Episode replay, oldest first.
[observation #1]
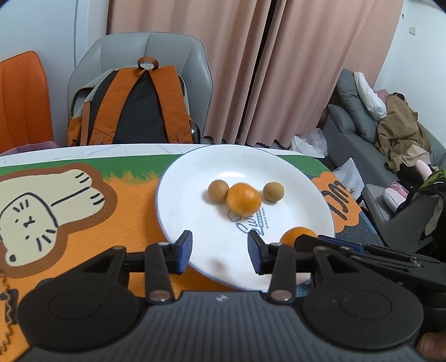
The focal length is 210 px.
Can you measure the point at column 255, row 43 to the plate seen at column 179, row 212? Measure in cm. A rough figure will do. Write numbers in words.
one hundred thirty-two centimetres
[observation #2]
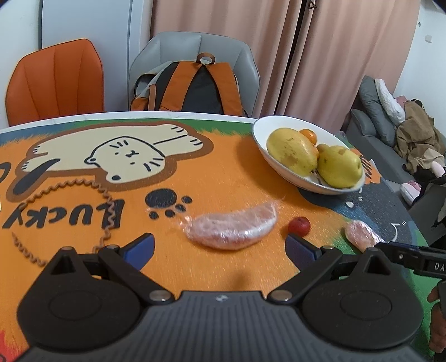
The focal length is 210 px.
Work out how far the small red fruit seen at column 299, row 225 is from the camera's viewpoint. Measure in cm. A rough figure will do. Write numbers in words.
twenty-one centimetres
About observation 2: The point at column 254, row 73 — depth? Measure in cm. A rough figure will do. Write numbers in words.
sixty-five centimetres
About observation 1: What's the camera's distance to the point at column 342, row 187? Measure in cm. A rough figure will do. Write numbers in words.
thirty-five centimetres
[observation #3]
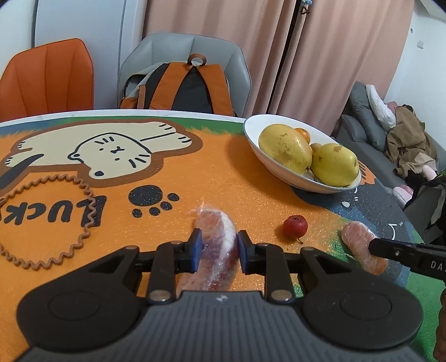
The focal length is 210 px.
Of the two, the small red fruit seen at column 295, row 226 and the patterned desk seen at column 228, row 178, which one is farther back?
the patterned desk
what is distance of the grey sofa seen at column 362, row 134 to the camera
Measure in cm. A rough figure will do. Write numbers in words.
one hundred fifty-seven centimetres
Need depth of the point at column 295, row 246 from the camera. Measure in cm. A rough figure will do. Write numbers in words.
twenty centimetres
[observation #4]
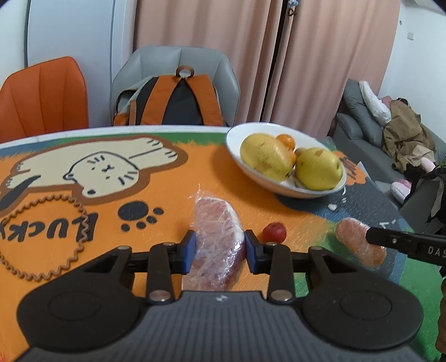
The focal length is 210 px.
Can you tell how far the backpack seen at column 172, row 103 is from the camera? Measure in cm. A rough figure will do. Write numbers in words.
fifty-nine centimetres
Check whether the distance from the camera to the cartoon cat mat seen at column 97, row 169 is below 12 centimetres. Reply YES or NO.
NO
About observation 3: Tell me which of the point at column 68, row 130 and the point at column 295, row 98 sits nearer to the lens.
the point at column 68, row 130
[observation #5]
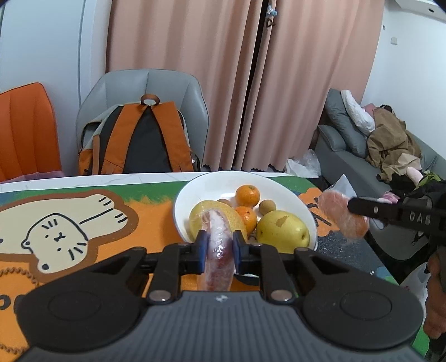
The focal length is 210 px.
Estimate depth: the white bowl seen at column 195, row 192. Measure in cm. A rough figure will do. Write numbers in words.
thirty-one centimetres
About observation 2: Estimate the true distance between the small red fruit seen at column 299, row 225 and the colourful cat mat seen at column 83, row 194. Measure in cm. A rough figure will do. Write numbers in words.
twenty-five centimetres
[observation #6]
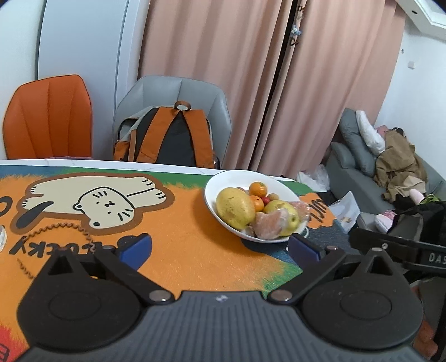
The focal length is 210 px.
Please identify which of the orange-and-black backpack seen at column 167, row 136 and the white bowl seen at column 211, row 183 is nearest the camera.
the white bowl
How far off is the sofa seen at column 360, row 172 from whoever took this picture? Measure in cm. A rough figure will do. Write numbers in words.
one hundred sixty-seven centimetres
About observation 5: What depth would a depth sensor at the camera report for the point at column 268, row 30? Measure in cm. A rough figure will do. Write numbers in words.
one hundred eleven centimetres
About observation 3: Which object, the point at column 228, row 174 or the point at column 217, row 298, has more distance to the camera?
the point at column 228, row 174
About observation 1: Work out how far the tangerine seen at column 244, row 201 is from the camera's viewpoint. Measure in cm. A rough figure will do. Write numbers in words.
twenty-two centimetres
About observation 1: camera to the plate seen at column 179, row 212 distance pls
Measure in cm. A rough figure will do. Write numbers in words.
twenty-one centimetres
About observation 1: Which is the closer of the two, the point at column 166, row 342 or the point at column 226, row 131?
the point at column 166, row 342
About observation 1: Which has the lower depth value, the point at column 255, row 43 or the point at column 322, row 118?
the point at column 255, row 43
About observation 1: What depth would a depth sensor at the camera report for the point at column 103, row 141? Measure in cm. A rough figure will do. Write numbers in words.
forty-three centimetres
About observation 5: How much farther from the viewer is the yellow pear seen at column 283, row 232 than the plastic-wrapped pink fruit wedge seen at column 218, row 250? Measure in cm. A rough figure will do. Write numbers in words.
ten centimetres
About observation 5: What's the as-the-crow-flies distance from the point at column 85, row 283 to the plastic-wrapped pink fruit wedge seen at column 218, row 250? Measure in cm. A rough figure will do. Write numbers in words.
eight centimetres
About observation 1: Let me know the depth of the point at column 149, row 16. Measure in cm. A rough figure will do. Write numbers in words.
eighty-five centimetres
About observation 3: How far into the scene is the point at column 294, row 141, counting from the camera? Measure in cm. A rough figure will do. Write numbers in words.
twenty-four centimetres
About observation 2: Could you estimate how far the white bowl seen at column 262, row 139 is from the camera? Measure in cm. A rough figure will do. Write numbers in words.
thirty centimetres
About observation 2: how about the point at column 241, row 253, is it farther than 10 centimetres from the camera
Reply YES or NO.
YES
